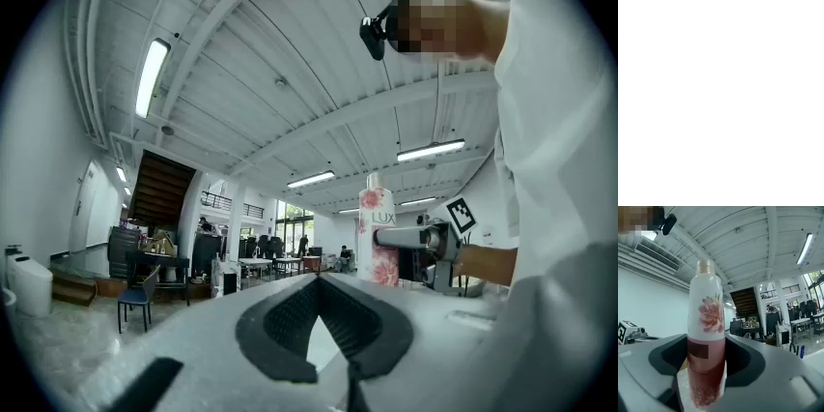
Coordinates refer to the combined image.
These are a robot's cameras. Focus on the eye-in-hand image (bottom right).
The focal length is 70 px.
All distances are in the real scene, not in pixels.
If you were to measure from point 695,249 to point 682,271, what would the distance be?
114.2 cm

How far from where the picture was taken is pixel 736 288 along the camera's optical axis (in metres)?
3.454

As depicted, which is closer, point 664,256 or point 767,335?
point 664,256

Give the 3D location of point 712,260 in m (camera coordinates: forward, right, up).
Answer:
(1.648, -0.188, 1.336)

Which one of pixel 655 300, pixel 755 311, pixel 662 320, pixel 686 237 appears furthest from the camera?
pixel 755 311

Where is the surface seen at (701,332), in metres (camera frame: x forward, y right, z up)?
(0.081, -0.023, -0.029)

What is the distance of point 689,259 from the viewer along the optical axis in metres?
1.506

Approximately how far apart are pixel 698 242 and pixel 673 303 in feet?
6.888

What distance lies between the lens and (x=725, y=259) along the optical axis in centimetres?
173.8

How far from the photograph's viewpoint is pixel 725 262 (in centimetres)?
186.6

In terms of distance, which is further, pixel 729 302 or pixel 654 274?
pixel 729 302

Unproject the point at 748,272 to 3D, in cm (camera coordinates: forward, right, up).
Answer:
(250.6, 113.4, 137.8)

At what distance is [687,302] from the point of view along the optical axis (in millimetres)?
2749

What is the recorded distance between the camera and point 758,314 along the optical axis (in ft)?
14.678

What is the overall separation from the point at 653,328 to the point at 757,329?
3.327 metres

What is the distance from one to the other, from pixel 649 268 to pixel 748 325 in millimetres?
3874

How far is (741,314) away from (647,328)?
5099 millimetres

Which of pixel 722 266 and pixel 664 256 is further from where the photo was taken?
pixel 722 266

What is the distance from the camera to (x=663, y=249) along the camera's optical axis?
33.04 inches

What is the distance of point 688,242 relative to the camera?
0.905m

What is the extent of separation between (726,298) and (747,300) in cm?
141.5

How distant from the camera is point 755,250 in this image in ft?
4.850

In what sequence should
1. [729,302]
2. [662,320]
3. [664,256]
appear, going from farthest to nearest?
[729,302] > [662,320] > [664,256]
